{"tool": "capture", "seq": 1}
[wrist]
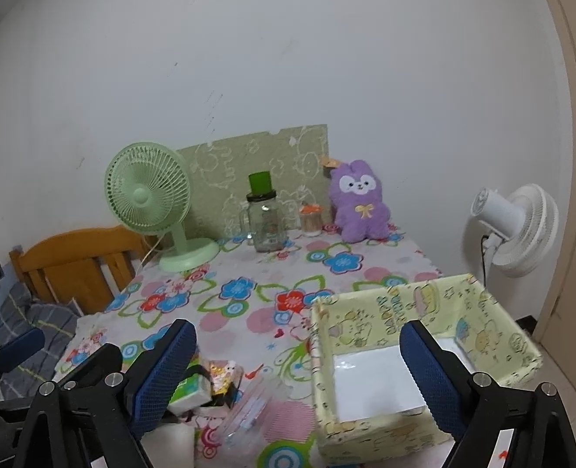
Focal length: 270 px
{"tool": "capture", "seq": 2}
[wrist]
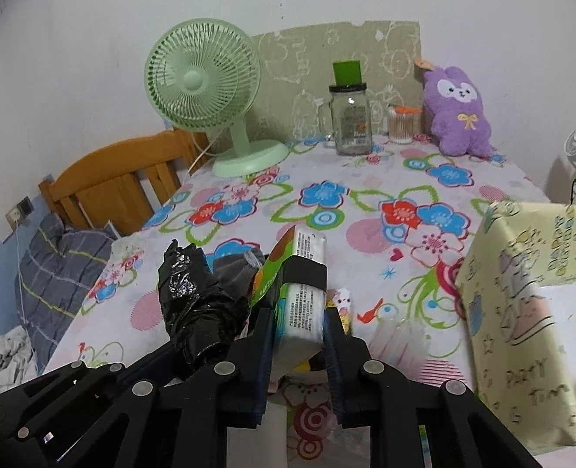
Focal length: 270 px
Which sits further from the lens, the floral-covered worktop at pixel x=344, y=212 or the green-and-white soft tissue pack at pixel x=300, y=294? The floral-covered worktop.
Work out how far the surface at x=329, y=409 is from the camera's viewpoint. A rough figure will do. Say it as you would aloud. Sixteen centimetres.
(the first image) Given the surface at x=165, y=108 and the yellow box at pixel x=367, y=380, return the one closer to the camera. The yellow box at pixel x=367, y=380.
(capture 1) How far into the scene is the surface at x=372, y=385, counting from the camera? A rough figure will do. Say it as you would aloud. Twenty-five centimetres.
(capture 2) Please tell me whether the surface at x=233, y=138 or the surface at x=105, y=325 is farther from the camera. The surface at x=233, y=138.
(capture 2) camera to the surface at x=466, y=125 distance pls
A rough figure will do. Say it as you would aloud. Forty centimetres.
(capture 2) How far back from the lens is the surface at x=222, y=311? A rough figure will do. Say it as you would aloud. Fourteen centimetres.
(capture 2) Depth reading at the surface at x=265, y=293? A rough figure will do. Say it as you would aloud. Fourteen centimetres.
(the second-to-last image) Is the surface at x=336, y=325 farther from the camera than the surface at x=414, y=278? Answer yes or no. No.
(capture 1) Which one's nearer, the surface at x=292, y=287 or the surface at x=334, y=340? The surface at x=334, y=340.
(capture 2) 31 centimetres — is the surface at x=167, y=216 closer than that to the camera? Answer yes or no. No.
